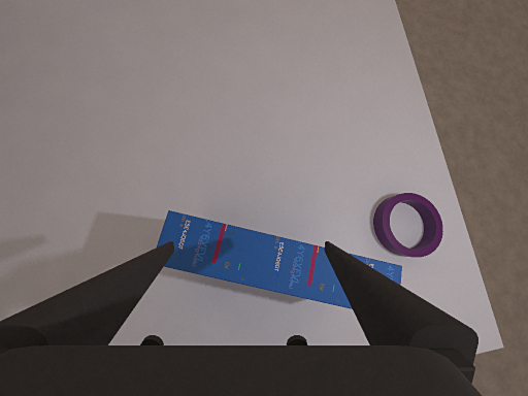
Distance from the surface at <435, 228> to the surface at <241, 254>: 320 millimetres
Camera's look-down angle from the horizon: 77 deg
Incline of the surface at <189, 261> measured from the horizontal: 0 deg
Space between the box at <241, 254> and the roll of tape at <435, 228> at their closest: 69 millimetres
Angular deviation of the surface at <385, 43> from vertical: 90 deg
